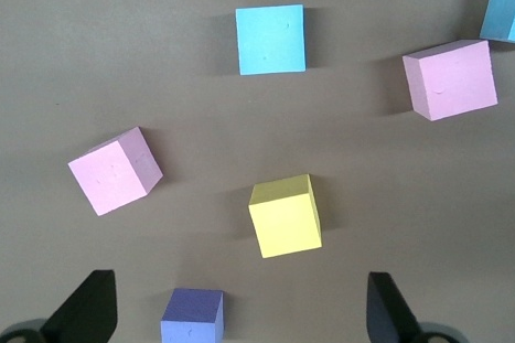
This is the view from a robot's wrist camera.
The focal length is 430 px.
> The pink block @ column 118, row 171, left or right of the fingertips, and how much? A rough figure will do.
14 centimetres left
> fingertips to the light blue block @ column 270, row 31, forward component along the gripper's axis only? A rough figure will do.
23 centimetres
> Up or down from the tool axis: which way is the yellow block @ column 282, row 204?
down
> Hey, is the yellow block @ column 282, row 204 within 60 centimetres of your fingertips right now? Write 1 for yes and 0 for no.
1
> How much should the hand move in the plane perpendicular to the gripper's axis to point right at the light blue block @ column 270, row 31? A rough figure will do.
1 centimetre right / 14 centimetres up
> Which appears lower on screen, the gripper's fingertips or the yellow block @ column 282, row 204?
the gripper's fingertips
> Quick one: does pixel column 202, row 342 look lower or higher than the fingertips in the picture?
lower
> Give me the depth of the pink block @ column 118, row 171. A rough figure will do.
43 centimetres
